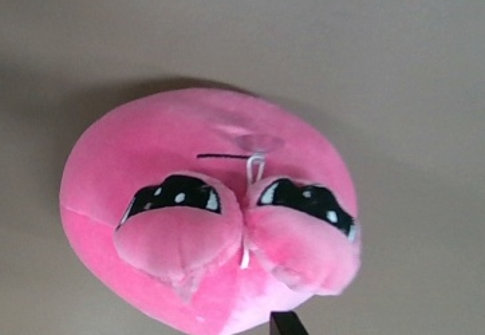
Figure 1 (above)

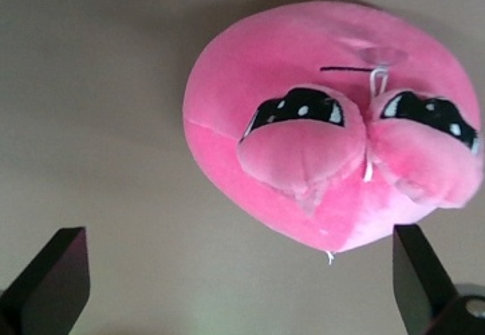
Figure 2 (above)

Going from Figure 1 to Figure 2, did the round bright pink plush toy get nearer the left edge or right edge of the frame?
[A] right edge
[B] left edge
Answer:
A
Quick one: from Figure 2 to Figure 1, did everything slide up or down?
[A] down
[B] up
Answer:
A
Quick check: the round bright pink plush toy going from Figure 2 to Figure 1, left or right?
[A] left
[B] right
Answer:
A
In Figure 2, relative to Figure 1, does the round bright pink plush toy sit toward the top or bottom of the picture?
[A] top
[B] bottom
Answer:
A
